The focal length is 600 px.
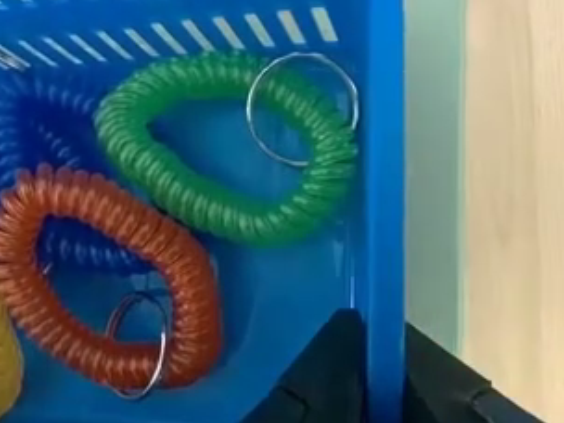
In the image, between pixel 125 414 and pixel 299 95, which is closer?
pixel 299 95

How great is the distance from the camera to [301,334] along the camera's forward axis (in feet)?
0.64

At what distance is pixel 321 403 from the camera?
68 millimetres

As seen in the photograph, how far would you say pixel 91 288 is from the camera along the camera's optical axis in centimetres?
20.7

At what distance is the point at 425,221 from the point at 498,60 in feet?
0.27

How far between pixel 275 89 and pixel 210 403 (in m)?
0.11

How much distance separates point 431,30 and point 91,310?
0.20 metres

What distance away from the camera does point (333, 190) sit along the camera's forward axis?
6.87 inches

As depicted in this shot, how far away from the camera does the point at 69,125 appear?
8.02 inches

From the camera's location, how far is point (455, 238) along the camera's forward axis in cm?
29.0

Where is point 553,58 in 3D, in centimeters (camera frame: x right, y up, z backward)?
(12.6, 7.1, -27.5)

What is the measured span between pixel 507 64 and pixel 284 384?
9.77 inches

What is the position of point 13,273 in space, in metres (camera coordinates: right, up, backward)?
(-0.083, -0.019, -0.187)

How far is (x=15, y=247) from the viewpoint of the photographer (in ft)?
0.61

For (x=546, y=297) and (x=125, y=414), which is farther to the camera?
(x=546, y=297)

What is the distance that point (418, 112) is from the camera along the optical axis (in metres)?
0.29

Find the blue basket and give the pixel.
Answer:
(76,4)

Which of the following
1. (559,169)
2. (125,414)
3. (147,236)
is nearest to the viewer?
(147,236)
